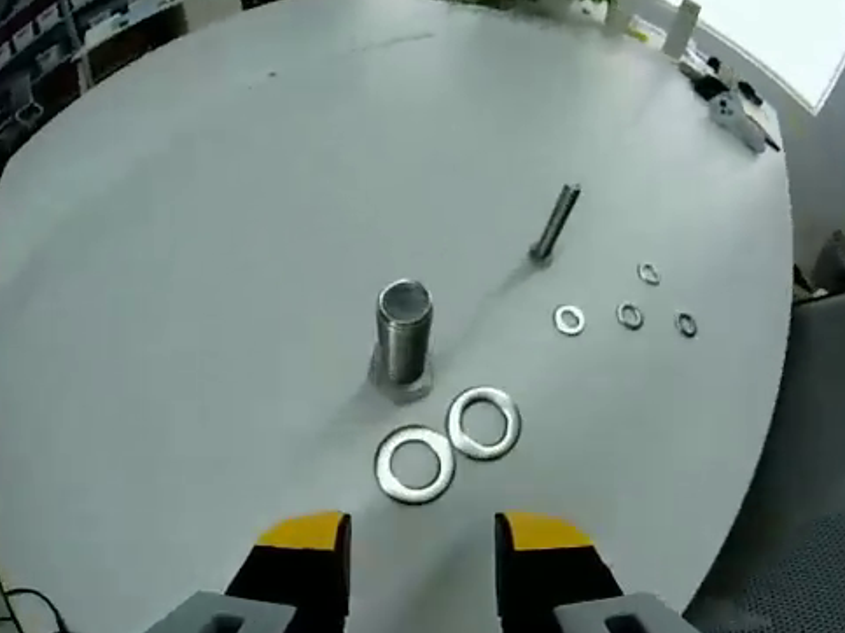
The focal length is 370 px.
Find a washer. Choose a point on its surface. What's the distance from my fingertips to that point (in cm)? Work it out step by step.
Where the fingertips would meet: pixel (410, 494), depth: about 12.4 cm
Washer: pixel (403, 436), depth: about 16.8 cm
Ahead = object depth - fingertip depth = 16.8 - 12.4 = 4.4 cm
Right of the fingertips: about -0.4 cm
Down from the fingertips: about -1.2 cm
Total distance = sqrt(ahead^2 + right^2 + down^2) = sqrt(4.4^2 + (-0.4)^2 + (-1.2)^2) = 4.6 cm
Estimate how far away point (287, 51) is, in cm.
36.0
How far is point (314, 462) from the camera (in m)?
0.162
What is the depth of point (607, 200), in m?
0.247
